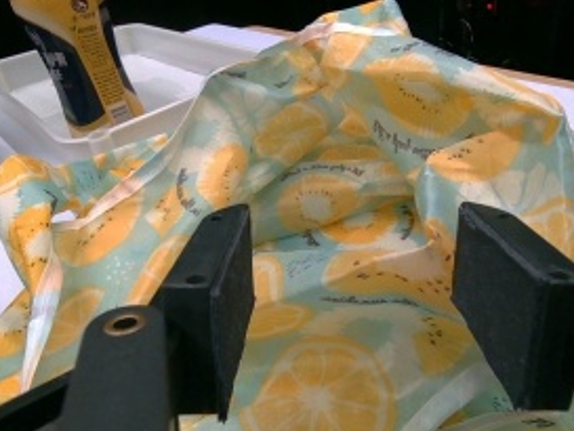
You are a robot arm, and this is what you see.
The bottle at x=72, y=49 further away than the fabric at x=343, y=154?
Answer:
yes
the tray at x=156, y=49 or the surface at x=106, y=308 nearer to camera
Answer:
The surface at x=106, y=308 is nearer.
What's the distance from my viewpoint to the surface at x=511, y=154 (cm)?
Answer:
The depth is 15.6cm.
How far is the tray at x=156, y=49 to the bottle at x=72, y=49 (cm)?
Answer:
~27.3cm
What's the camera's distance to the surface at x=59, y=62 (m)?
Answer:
Close to 0.337m.
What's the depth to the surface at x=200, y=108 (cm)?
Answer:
The depth is 22.8cm.
